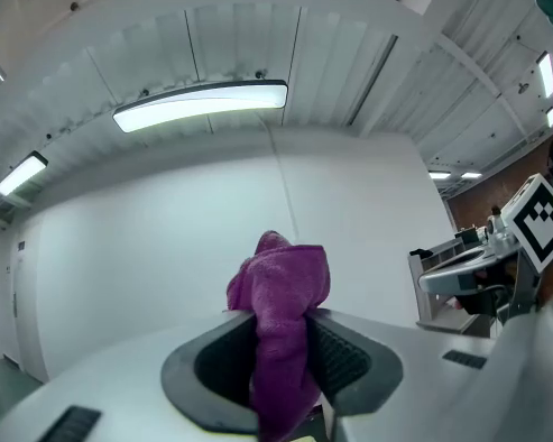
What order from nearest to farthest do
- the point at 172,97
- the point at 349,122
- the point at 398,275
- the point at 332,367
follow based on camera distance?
the point at 332,367 < the point at 172,97 < the point at 398,275 < the point at 349,122

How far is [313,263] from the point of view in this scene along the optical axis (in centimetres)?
10.8

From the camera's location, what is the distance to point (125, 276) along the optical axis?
39.20 inches

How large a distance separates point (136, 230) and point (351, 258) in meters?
1.71

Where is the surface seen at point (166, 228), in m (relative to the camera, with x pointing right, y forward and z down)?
(-0.836, 1.158, 0.051)

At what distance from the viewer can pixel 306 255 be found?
0.356ft

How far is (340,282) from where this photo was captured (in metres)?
1.14

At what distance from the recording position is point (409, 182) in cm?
155.7

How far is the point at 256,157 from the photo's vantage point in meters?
1.44

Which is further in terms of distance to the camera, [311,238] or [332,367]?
[311,238]

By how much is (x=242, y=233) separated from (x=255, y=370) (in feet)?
3.73

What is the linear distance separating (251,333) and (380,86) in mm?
1963

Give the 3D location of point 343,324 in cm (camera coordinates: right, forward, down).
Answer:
(3.5, 7.7, 5.4)

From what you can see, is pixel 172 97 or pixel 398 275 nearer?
pixel 172 97

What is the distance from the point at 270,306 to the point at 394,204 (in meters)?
1.76

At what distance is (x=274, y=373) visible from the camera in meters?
0.08

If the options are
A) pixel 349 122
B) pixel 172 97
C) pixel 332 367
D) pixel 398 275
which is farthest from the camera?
pixel 349 122

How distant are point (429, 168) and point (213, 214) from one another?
11.785ft

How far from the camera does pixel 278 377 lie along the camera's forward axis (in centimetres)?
7.9

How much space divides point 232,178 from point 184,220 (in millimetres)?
503

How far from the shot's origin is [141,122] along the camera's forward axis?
0.86 meters

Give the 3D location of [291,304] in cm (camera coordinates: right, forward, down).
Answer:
(0.9, 9.3, 5.0)

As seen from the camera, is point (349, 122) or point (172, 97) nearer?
point (172, 97)
